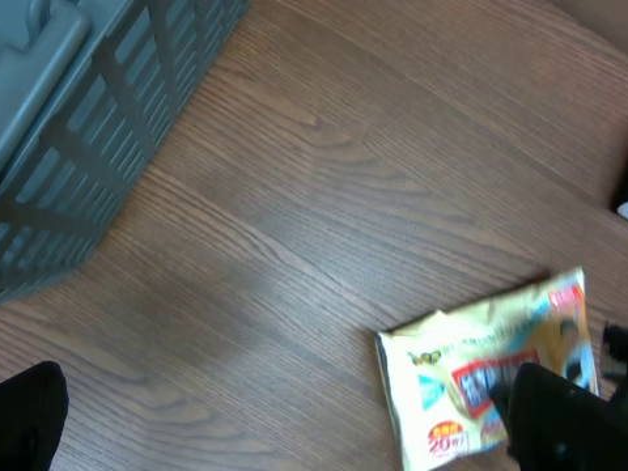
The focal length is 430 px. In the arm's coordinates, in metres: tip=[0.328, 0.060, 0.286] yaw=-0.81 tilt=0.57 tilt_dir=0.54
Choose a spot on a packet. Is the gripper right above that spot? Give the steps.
Packet: pixel (453, 353)
Spot straight below the gripper: (232, 306)
Offset right in the image: about 0.207 m
Offset up in the image: about -0.042 m
Image right, in the arm's axes = (cos(yaw), sin(yaw)) = (cos(-0.81), sin(-0.81)) = (0.689, -0.724)
Image up, in the arm's axes = (-sin(yaw), cos(yaw)) = (0.724, 0.689)
Move = offset right * image right + offset up * image up = 0.207 * (0.689, -0.724) + (-0.042) * (0.724, 0.689) = (0.112, -0.179) m
New position = tip + move = (0.328, 0.060) + (0.112, -0.179) = (0.440, -0.119) m
Distance to move = sqrt(0.112^2 + (-0.179)^2) = 0.211 m
Lined up (within 0.02 m)? 0.211 >= 0.02, so no
